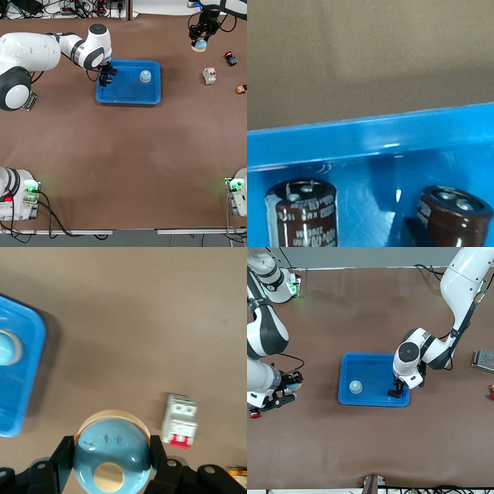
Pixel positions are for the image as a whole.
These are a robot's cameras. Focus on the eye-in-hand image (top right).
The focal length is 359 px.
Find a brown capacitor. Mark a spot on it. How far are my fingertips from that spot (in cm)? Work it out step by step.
Where the fingertips would meet: at (296, 236), depth ≈ 16.4 cm
Brown capacitor: at (303, 242), depth ≈ 14.0 cm
Ahead = object depth − fingertip depth = 14.0 − 16.4 = -2.4 cm
Right of the fingertips ≈ 0.4 cm
Down from the fingertips ≈ -0.7 cm
Distance = √(ahead² + right² + down²) = √((-2.4)² + 0.4² + (-0.7)²) = 2.5 cm
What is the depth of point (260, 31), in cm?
15.9
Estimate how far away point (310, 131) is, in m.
0.132
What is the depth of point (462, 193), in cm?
15.6
